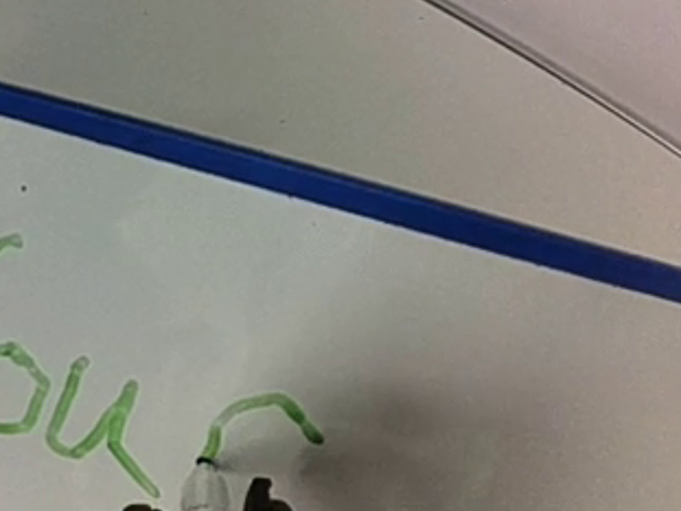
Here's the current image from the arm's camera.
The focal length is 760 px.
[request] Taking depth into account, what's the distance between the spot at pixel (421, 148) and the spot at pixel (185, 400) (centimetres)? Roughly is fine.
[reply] 32
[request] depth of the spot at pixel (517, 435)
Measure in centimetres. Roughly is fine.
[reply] 13
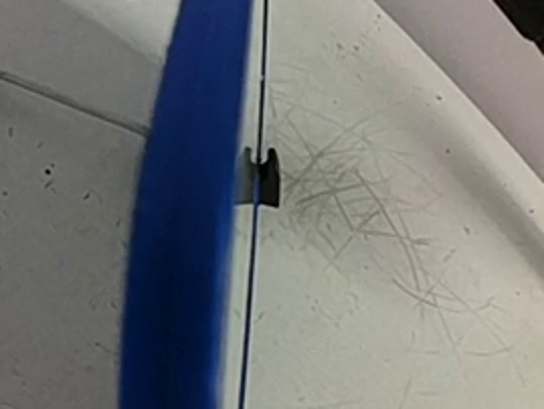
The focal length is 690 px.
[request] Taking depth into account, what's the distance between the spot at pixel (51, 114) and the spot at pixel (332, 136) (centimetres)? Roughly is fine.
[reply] 21
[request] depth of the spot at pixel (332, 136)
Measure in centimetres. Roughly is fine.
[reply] 47
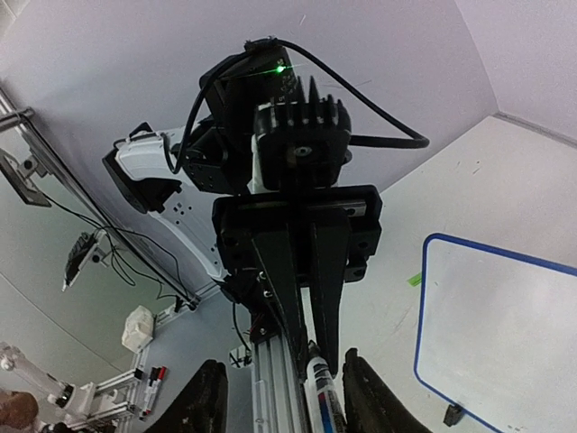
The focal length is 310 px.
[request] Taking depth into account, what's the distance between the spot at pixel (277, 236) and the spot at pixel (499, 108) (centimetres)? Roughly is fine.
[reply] 86
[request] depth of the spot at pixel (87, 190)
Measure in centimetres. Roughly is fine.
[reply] 70
